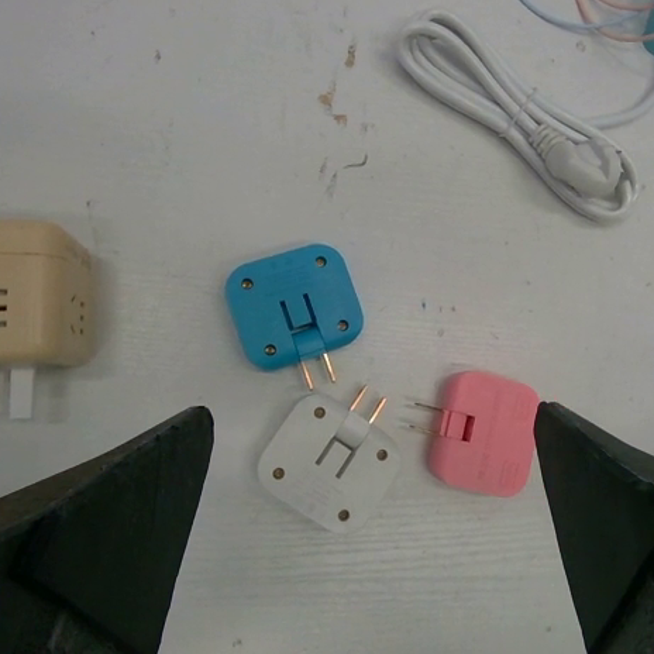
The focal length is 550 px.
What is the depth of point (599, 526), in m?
0.10
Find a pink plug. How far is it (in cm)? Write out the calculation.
Position in the image: (482, 450)
Edge pixels: (468, 489), (481, 370)
Apparent span = sqrt((481 - 468)^2 + (489 - 370)^2) = 120 px
True span ≈ 6.5 cm
Depth = focal length * true span / apparent span = 550 * 6.5 / 120 = 29.8 cm
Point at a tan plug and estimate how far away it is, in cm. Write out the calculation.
Position in the image: (19, 276)
Edge pixels: (19, 220), (19, 417)
Apparent span = 417 - 220 = 197 px
True span ≈ 8.4 cm
Depth = focal length * true span / apparent span = 550 * 8.4 / 197 = 23.5 cm
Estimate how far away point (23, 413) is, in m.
0.23
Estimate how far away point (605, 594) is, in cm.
10.0
